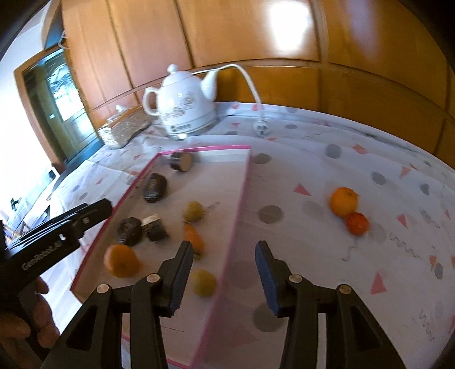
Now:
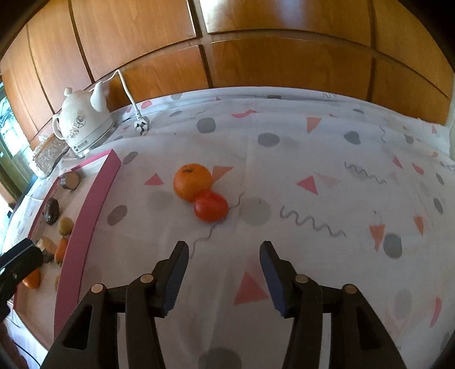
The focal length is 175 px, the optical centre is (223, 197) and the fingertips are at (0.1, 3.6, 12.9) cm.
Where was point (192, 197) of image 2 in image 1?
[347, 214]
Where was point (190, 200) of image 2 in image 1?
[342, 216]
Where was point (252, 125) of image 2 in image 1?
[368, 163]
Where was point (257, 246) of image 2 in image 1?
[381, 257]
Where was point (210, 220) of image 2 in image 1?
[358, 234]
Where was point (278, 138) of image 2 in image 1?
[385, 179]
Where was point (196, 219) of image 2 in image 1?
[347, 231]
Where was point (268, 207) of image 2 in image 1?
[384, 231]
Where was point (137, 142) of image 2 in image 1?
[267, 144]
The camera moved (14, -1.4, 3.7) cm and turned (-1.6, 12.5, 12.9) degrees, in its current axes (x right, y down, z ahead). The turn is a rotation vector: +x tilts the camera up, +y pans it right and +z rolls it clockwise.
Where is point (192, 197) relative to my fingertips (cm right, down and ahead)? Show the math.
In image 1: (347, 214)
Lens distortion: too large to triangulate
Depth ≈ 16.4 cm
Right of the camera = (x - centre x) * depth / focal length = (192 - 223) * 16.4 / 175 = -2.9 cm
Down from the camera = (y - centre y) * depth / focal length = (197 - 197) * 16.4 / 175 = 0.0 cm
Offset = (right, down, depth) - fingertips = (-2.9, 0.0, 16.4) - (0.1, 3.6, 12.9) = (-3.0, -3.6, 3.5) cm
Between the fingers? no
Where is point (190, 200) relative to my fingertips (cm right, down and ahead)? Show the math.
In image 1: (342, 216)
Lens distortion: too large to triangulate
Depth ≈ 16.8 cm
Right of the camera = (x - centre x) * depth / focal length = (190 - 223) * 16.8 / 175 = -3.2 cm
Down from the camera = (y - centre y) * depth / focal length = (200 - 197) * 16.8 / 175 = 0.3 cm
Offset = (right, down, depth) - fingertips = (-3.2, 0.3, 16.8) - (0.1, 3.6, 12.9) = (-3.3, -3.3, 3.9) cm
Between the fingers? no
